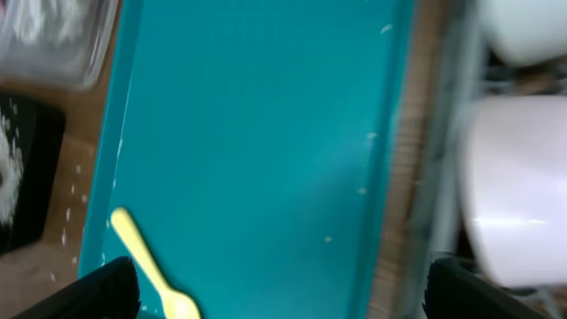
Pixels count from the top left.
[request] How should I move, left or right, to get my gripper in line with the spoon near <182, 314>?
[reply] I'm going with left.
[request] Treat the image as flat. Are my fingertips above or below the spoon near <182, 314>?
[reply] In the image, the fingertips are above the spoon near <182, 314>.
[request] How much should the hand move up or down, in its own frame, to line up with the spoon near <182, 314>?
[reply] Move 0.214 m down.
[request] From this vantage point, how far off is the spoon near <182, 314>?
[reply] Roughly 0.335 m.
